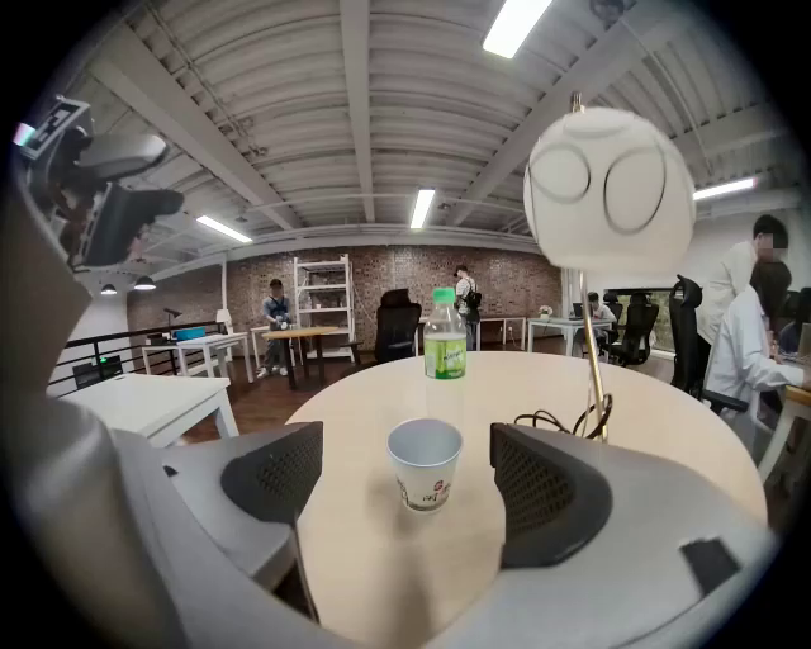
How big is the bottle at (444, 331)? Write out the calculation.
Actual size ≈ 11.9 cm
Edges: (444, 288), (444, 379)
Size in the image = 379 − 288 = 91 px
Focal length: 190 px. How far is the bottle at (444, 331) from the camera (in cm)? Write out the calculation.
Depth = focal length × actual size ÷ size in the image = 190 × 11.9 ÷ 91 = 24.8 cm
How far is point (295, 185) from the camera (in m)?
2.363
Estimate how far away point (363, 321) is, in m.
4.242
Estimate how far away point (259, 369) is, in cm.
299.4
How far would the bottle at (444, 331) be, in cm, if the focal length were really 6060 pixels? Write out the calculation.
Depth = focal length × actual size ÷ size in the image = 6060 × 11.9 ÷ 91 = 792.5 cm
